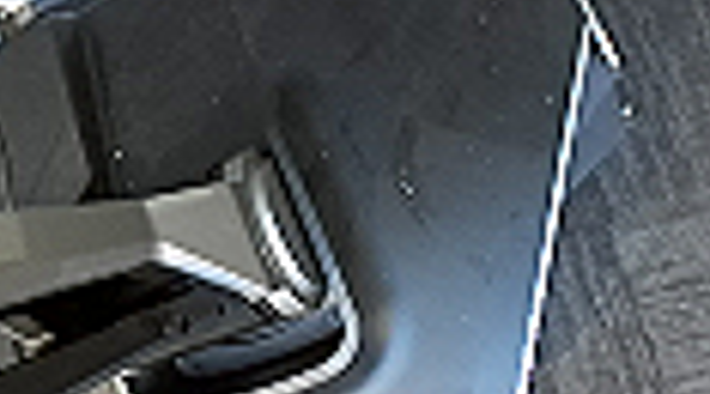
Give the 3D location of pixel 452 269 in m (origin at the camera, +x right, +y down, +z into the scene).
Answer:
(0.068, 0.052, 0.392)

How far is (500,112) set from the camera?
0.392m

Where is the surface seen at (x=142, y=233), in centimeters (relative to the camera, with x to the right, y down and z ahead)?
(-10.3, 1.8, 24.5)

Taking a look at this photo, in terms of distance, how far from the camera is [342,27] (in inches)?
16.69

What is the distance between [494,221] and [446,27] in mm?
147

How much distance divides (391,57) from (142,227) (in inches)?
9.59

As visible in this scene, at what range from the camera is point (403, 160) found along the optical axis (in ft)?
1.328

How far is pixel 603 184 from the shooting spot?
0.659m

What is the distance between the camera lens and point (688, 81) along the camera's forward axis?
2.107 ft

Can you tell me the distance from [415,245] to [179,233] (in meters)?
0.188

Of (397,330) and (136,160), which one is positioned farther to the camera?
(136,160)

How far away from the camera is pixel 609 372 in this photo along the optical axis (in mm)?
664

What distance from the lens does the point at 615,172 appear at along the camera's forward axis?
65.7cm

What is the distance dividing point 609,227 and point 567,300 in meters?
0.098

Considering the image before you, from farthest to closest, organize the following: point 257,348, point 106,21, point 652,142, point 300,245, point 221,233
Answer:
1. point 652,142
2. point 106,21
3. point 257,348
4. point 300,245
5. point 221,233

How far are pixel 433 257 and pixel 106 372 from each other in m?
0.249

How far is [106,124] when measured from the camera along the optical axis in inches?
19.81

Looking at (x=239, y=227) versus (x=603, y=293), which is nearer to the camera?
(x=239, y=227)

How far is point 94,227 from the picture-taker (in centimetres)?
21.3

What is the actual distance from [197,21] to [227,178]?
22.6 cm

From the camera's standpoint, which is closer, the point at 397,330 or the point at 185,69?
the point at 397,330

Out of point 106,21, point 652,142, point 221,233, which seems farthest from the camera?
point 652,142

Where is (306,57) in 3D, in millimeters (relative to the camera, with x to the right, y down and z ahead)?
(-40, -113, 430)
